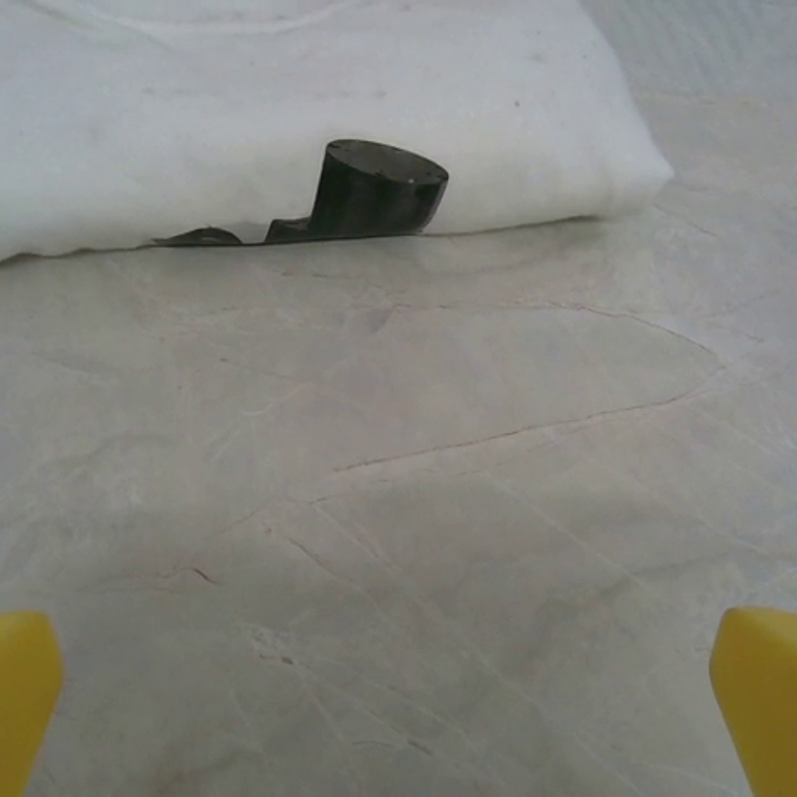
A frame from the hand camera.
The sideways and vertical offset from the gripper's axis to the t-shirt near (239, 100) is 1.6 inches left and 2.7 inches up.
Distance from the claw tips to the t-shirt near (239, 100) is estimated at 6.2 inches.
